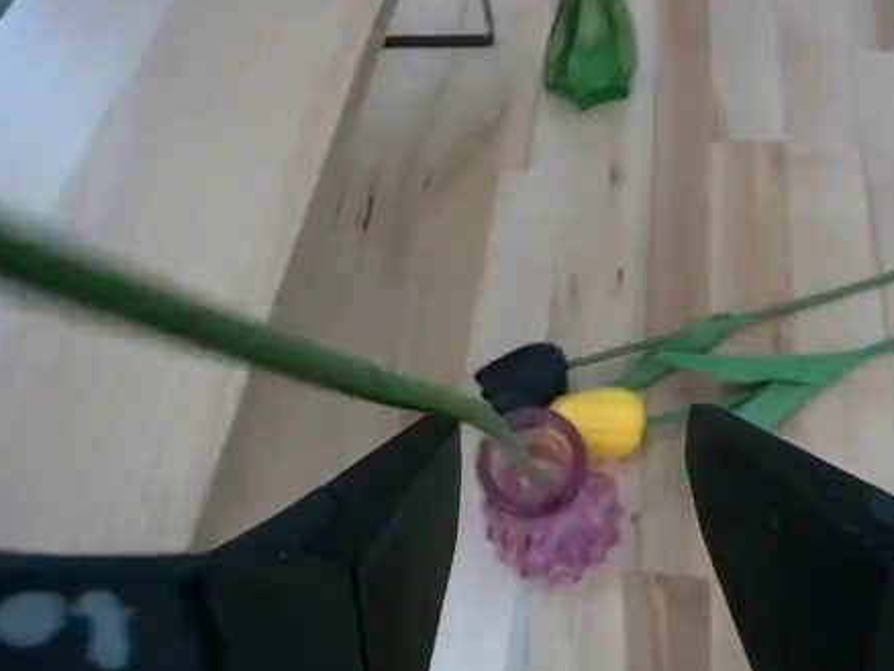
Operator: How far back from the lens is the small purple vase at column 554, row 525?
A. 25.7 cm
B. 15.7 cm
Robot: A. 25.7 cm
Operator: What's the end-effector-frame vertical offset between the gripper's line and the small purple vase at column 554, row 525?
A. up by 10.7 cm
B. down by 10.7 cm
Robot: B. down by 10.7 cm
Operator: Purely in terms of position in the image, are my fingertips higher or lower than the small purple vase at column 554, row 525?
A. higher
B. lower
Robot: A. higher
